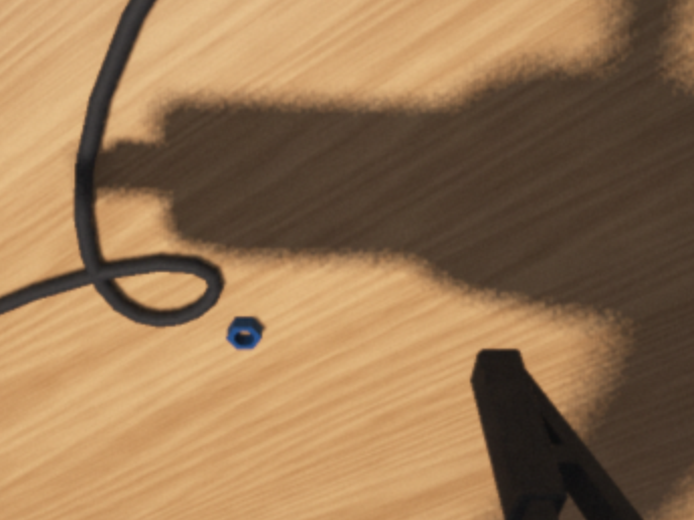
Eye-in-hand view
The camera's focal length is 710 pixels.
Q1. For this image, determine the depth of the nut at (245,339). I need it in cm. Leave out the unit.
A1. 22.6

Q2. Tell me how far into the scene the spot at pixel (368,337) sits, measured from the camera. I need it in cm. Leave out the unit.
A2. 23.1

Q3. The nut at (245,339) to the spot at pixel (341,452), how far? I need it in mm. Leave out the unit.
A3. 71

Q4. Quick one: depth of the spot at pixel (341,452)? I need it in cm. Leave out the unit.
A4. 27.0

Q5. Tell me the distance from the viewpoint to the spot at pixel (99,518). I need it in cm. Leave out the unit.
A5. 29.2

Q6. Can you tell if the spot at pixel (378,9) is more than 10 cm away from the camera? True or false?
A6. true

